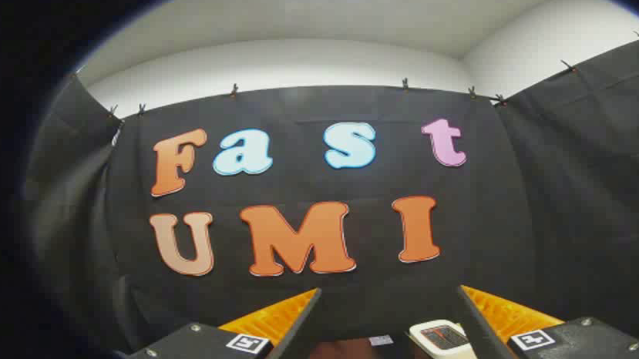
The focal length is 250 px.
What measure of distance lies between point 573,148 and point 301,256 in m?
1.404

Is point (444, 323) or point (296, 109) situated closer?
point (444, 323)

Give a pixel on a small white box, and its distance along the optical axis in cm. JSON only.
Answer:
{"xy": [447, 345], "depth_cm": 51.5}

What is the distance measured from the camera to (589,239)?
1.930 feet

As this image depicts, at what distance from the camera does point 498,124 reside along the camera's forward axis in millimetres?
1178

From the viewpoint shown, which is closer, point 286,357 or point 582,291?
point 286,357

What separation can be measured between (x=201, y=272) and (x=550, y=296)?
5.412 feet

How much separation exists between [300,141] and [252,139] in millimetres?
227

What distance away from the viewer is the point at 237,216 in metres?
1.003

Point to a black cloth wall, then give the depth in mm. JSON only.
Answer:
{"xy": [584, 186], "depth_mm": 664}

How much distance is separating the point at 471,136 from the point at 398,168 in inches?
19.35

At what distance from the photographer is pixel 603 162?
1.872ft

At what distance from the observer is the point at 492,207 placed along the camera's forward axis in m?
0.991

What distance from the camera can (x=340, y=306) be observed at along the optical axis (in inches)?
34.02

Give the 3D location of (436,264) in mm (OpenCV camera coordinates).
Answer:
(474, 408, 908)

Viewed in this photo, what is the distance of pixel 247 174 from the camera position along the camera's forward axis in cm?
106.6

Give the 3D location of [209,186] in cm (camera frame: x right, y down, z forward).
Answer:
(-49.9, 2.0, 105.4)

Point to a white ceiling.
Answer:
(353, 1)

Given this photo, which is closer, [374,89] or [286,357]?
[286,357]

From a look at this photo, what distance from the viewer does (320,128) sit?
1131mm
